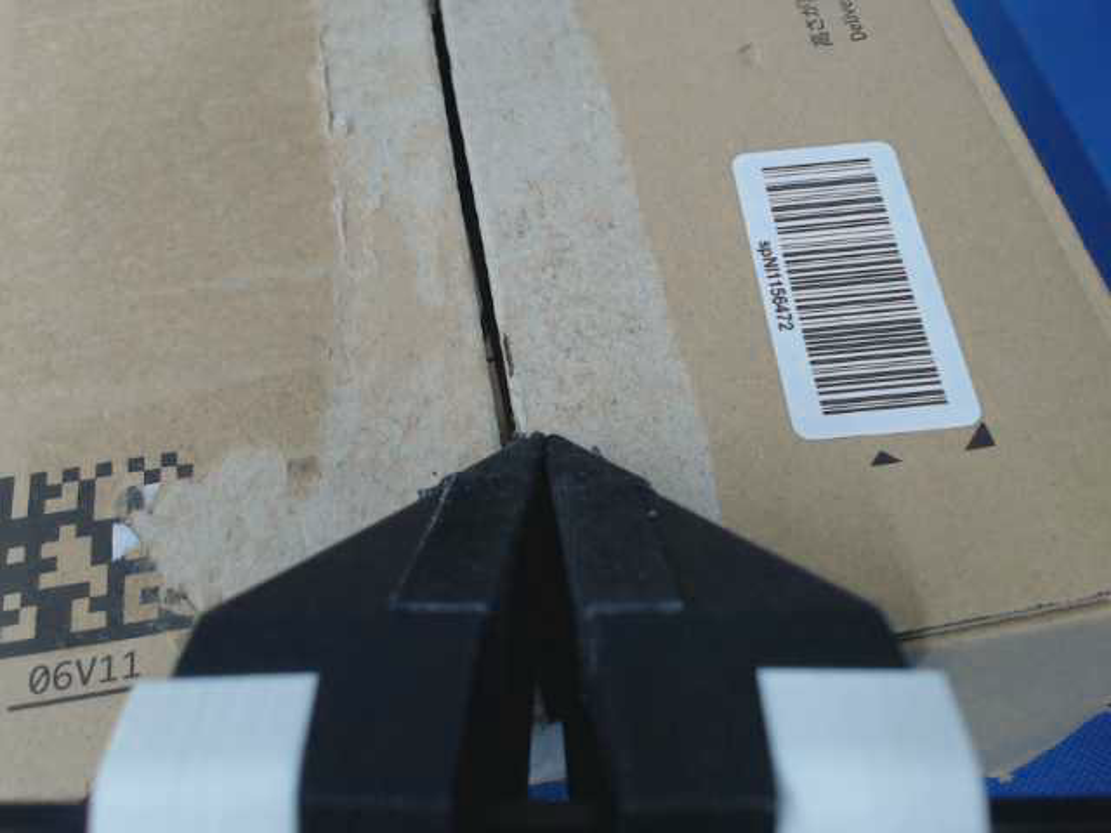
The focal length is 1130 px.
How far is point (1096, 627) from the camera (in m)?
0.154
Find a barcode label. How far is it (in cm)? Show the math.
Location: (870, 360)
Endpoints: (767, 310), (932, 271)
Span in the image = √((932 - 767)² + (310 - 271)²) = 170 px
Actual span ≈ 2.8 cm
Depth = focal length · actual span / span in the image = 1130 · 2.8 / 170 = 18.6 cm
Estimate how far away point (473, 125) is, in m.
0.202
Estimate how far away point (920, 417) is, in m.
0.167
